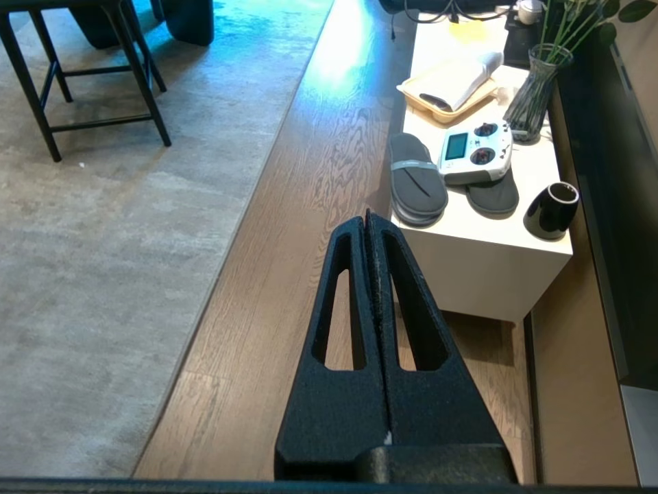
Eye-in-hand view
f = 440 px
[request] Guess how far point (274, 116) is from the lens. (Unit: centimeters)
[reply] 182
[request] Guess how far point (343, 145) is from the lens. (Unit: centimeters)
[reply] 173
[request] Guess how far point (14, 465) is from the lens. (Unit: centimeters)
[reply] 100
[request] Guess how far point (478, 365) is from the lens. (Unit: centimeters)
[reply] 119
[request] Guess how far point (366, 142) is from the lens. (Unit: centimeters)
[reply] 175
[request] Guess how far point (1, 448) is from the lens. (Unit: centimeters)
[reply] 102
[request] Find the distance between point (301, 237) and the camera. (Unit: centimeters)
[reply] 144
